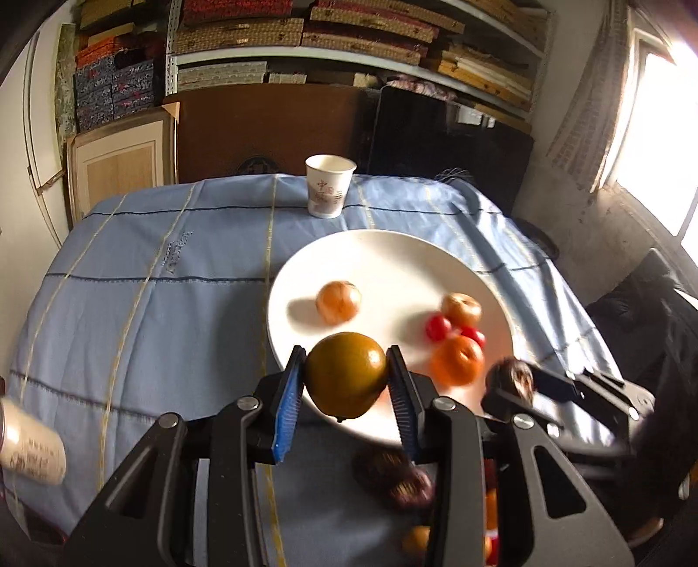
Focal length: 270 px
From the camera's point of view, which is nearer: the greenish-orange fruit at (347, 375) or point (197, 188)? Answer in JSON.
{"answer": "greenish-orange fruit at (347, 375)"}
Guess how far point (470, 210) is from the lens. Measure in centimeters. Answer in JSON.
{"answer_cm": 50.8}
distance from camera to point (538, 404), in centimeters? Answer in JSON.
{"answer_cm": 22.7}
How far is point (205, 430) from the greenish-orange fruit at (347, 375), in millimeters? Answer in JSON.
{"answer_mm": 56}
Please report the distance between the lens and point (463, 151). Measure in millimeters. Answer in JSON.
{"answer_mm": 1111}
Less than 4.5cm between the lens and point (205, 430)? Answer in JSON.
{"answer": false}
